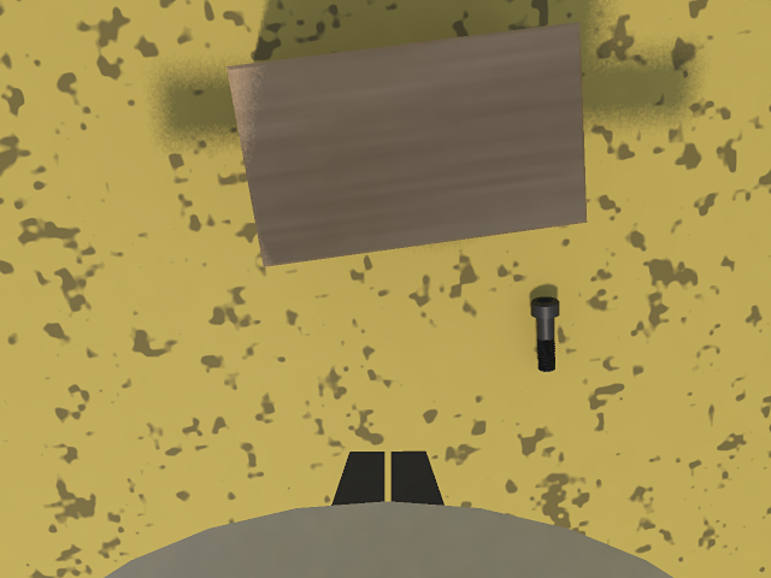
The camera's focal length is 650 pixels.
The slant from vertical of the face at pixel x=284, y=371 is 90°.
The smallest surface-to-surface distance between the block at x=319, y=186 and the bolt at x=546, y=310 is 3 centimetres.
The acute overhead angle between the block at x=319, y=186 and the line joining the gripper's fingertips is 7°.
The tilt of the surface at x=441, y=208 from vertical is 90°.
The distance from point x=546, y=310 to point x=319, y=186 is 8 centimetres.
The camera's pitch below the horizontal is 73°.
